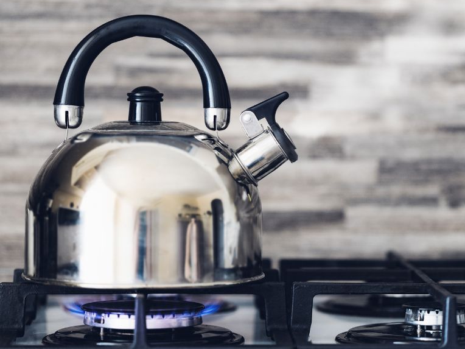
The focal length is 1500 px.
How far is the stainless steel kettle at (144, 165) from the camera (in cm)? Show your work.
Edges: (44, 162), (296, 160)
Real span ~ 21.2 cm
Apparent span = sqrt((296 - 44)**2 + (162 - 160)**2) = 252 px
Distance from the camera = focal length * real span / apparent span = 1500 * 21.2 / 252 = 126.2 cm
